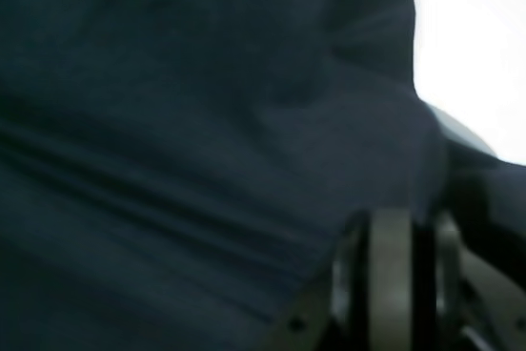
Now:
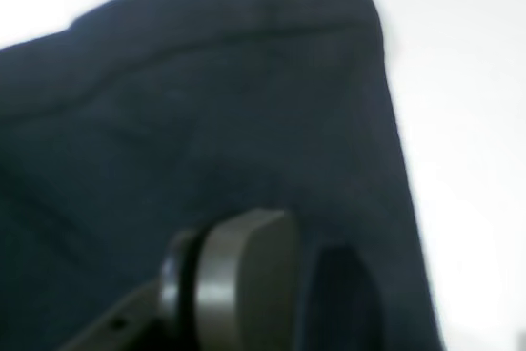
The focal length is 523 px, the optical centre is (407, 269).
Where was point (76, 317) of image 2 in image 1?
out of view
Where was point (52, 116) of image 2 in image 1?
out of view
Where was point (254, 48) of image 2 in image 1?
out of view
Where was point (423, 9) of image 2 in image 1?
out of view
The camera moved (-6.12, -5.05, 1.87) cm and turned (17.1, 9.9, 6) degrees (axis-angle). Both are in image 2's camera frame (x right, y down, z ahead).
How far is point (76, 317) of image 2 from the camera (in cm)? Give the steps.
Same point in image 1: out of view, so can't triangulate
Depth by eye ≈ 14.9 cm
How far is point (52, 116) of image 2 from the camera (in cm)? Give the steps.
Same point in image 1: out of view, so can't triangulate
Depth by eye ≈ 15.2 cm
